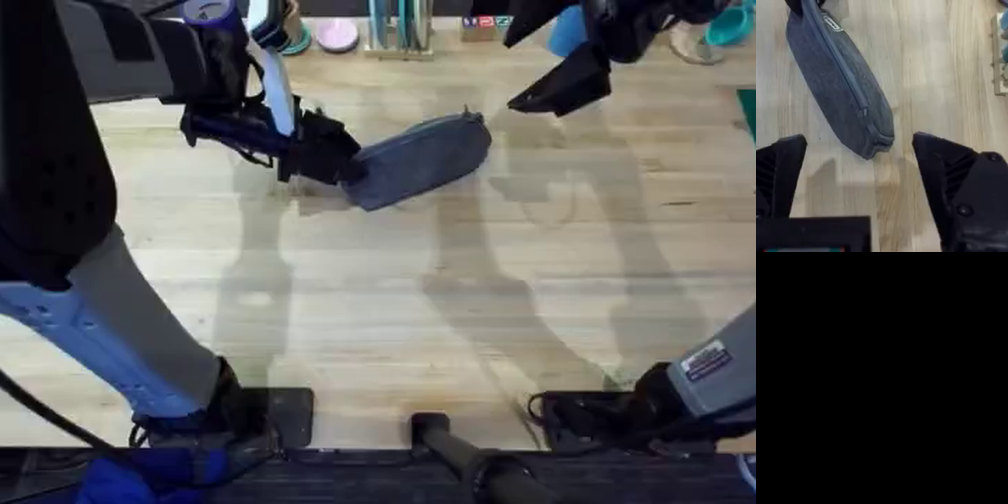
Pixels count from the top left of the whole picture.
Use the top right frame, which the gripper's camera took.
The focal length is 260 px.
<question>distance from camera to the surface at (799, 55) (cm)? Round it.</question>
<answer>Close to 34 cm.</answer>
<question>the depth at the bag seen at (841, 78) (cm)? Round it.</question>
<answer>It's 30 cm away.</answer>
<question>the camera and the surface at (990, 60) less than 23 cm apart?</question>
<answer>No.</answer>
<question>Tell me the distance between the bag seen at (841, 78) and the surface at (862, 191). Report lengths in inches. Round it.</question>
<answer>7 in or so.</answer>
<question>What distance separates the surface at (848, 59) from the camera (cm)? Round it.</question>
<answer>The depth is 30 cm.</answer>
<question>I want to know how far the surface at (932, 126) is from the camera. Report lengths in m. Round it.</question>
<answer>The camera is 0.39 m from the surface at (932, 126).</answer>
